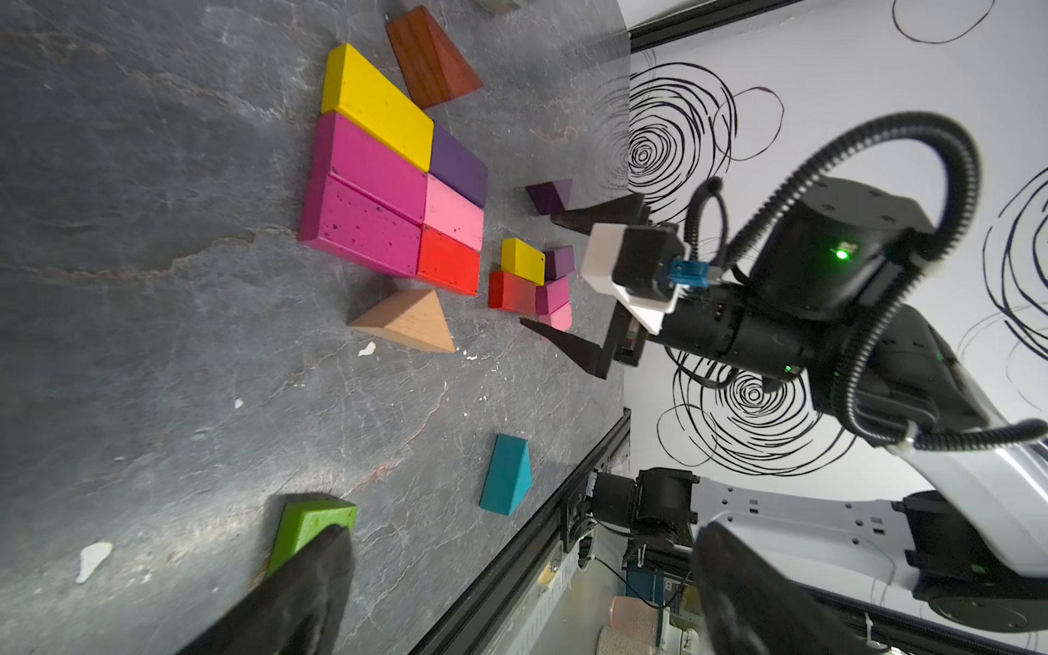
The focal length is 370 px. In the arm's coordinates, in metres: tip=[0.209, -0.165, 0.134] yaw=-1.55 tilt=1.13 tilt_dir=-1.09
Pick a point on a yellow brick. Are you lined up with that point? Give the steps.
Yellow brick: pixel (377, 104)
Where the gripper would land if it went straight down: (253, 453)
Gap right in the image ≈ 0.054 m
Gap up in the image ≈ 0.153 m
Image right, in the arm's axes = (cos(yaw), sin(yaw)) = (cos(-1.55), sin(-1.55)) = (0.021, -1.000)
Image up, in the arm's axes = (-sin(yaw), cos(yaw)) = (1.000, 0.021)
Move = gap right × image right + gap up × image up = 0.054 × (0.021, -1.000) + 0.153 × (1.000, 0.021) = (0.154, -0.051) m
Goal = tip + move = (0.209, -0.165) + (0.154, -0.051) = (0.363, -0.216) m
Distance to move = √(0.154² + (-0.051)²) = 0.162 m
Lined up (within 0.02 m)? 0.162 ≥ 0.02, so no
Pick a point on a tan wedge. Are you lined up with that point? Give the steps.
Tan wedge: pixel (411, 323)
Where the gripper would land if it went straight down: (253, 453)
Gap right in the image ≈ 0.061 m
Gap up in the image ≈ 0.049 m
Image right, in the arm's axes = (cos(yaw), sin(yaw)) = (cos(-1.55), sin(-1.55)) = (0.021, -1.000)
Image up, in the arm's axes = (-sin(yaw), cos(yaw)) = (1.000, 0.021)
Move = gap right × image right + gap up × image up = 0.061 × (0.021, -1.000) + 0.049 × (1.000, 0.021) = (0.050, -0.060) m
Goal = tip + move = (0.209, -0.165) + (0.050, -0.060) = (0.259, -0.225) m
Distance to move = √(0.050² + (-0.060)²) = 0.078 m
Lined up (within 0.02 m)? 0.078 ≥ 0.02, so no
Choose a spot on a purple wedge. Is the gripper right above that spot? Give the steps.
Purple wedge: pixel (548, 194)
Where the gripper would land if it went straight down: (253, 453)
Gap right in the image ≈ 0.257 m
Gap up in the image ≈ 0.162 m
Image right, in the arm's axes = (cos(yaw), sin(yaw)) = (cos(-1.55), sin(-1.55)) = (0.021, -1.000)
Image up, in the arm's axes = (-sin(yaw), cos(yaw)) = (1.000, 0.021)
Move = gap right × image right + gap up × image up = 0.257 × (0.021, -1.000) + 0.162 × (1.000, 0.021) = (0.167, -0.254) m
Goal = tip + move = (0.209, -0.165) + (0.167, -0.254) = (0.376, -0.419) m
Distance to move = √(0.167² + (-0.254)²) = 0.304 m
Lined up (within 0.02 m)? 0.304 ≥ 0.02, so no
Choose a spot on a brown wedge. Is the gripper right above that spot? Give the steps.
Brown wedge: pixel (434, 58)
Where the gripper would land if it went straight down: (253, 453)
Gap right in the image ≈ 0.085 m
Gap up in the image ≈ 0.187 m
Image right, in the arm's axes = (cos(yaw), sin(yaw)) = (cos(-1.55), sin(-1.55)) = (0.021, -1.000)
Image up, in the arm's axes = (-sin(yaw), cos(yaw)) = (1.000, 0.021)
Move = gap right × image right + gap up × image up = 0.085 × (0.021, -1.000) + 0.187 × (1.000, 0.021) = (0.189, -0.081) m
Goal = tip + move = (0.209, -0.165) + (0.189, -0.081) = (0.398, -0.246) m
Distance to move = √(0.189² + (-0.081)²) = 0.206 m
Lined up (within 0.02 m)? 0.206 ≥ 0.02, so no
